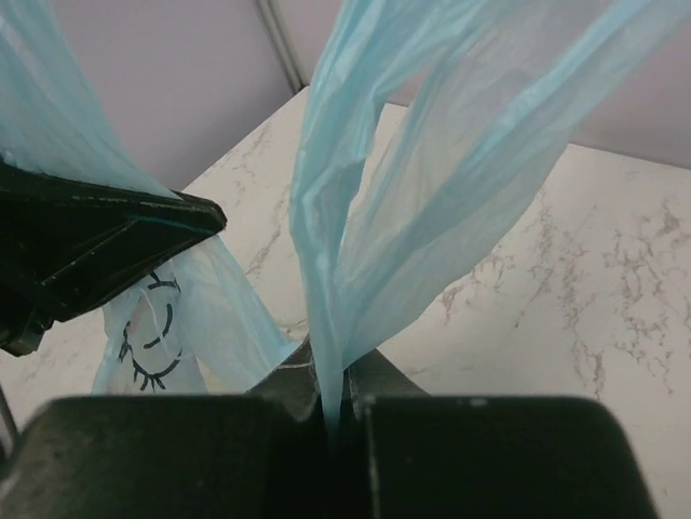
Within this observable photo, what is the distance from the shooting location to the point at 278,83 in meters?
0.863

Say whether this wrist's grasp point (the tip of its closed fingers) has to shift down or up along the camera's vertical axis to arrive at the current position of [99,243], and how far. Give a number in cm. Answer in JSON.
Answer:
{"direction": "up", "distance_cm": 2.8}

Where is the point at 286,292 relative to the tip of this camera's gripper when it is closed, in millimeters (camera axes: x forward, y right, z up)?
(375, -69, -19)

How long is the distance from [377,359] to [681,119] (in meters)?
0.531

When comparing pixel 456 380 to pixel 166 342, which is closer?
pixel 166 342

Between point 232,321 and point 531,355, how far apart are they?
29.7 centimetres

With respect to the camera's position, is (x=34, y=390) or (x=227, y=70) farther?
(x=227, y=70)

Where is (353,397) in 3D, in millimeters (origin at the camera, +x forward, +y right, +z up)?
(75, 2, -24)

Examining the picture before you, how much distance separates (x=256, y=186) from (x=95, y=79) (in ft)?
0.941

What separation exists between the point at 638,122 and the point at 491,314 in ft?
0.957

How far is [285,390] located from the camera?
0.262ft

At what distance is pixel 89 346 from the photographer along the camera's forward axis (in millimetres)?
568

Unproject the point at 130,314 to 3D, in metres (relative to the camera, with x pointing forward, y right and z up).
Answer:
(0.204, -0.104, -0.026)

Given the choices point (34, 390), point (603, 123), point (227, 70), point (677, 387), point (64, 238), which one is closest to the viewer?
point (64, 238)

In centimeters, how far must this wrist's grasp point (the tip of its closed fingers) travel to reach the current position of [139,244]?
10.6

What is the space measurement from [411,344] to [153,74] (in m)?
0.606

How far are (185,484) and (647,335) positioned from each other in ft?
1.451

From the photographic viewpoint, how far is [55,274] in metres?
0.183

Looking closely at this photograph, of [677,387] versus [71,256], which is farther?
[677,387]

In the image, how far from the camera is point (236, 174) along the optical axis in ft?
2.358

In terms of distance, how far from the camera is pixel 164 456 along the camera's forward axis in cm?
3.1

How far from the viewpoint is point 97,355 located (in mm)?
553

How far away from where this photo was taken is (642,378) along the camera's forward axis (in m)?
0.349

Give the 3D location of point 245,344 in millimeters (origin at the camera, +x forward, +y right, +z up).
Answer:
(207, -48, -41)

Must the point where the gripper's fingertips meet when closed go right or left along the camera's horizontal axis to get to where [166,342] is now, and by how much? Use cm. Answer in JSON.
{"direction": "left", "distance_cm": 8.4}

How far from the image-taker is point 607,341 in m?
0.376

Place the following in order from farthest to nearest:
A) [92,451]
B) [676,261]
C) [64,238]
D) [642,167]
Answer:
[642,167] > [676,261] > [64,238] > [92,451]
